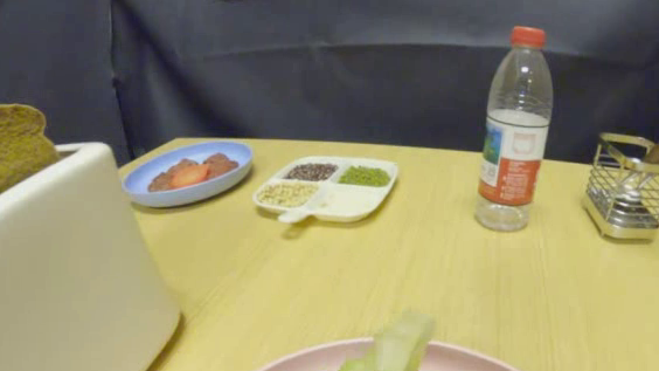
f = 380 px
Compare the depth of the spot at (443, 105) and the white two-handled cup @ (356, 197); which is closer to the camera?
There isn't a white two-handled cup in this view.

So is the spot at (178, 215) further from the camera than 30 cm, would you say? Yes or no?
yes

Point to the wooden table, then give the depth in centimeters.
(472, 281), 29.2 cm

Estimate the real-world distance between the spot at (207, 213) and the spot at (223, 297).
Around 18.6 cm.

